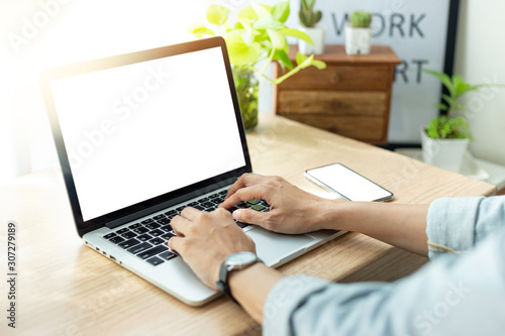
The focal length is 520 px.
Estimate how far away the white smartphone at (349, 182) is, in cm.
110.4
